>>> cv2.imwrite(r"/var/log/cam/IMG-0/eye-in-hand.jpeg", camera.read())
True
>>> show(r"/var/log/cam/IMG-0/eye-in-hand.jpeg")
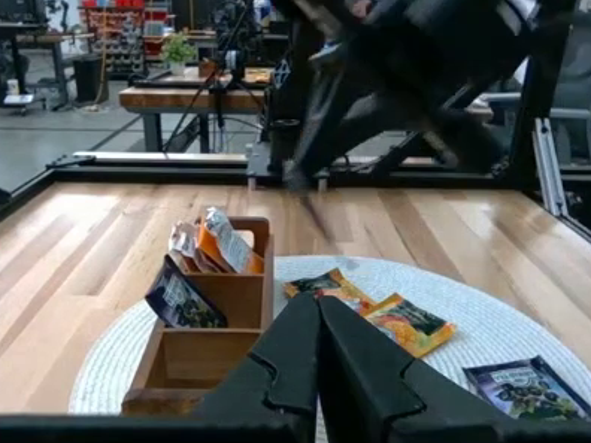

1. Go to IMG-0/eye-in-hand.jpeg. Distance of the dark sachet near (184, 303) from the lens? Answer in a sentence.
The dark sachet near (184, 303) sits about 13.4 inches away.
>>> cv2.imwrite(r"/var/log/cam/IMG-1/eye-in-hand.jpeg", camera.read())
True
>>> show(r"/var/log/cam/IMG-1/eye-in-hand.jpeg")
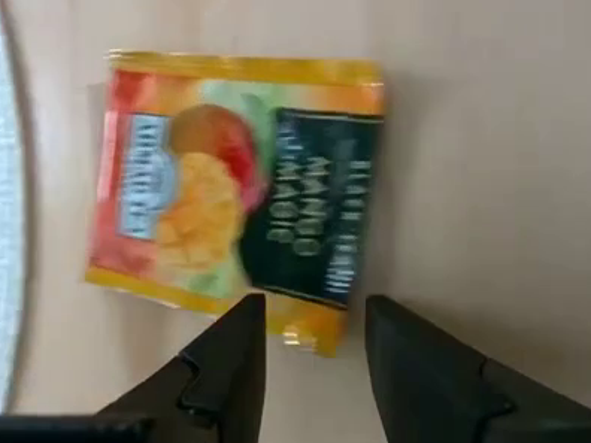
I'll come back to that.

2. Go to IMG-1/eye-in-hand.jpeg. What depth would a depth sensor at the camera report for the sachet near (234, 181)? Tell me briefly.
4.8 inches or so.
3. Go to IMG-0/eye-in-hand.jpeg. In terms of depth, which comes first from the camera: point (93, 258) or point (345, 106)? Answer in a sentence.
The closer one is point (345, 106).
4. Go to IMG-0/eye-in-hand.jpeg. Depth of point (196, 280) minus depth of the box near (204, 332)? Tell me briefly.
Estimated 2.6 inches.
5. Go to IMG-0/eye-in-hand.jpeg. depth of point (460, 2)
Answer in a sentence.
It's 9.6 inches away.
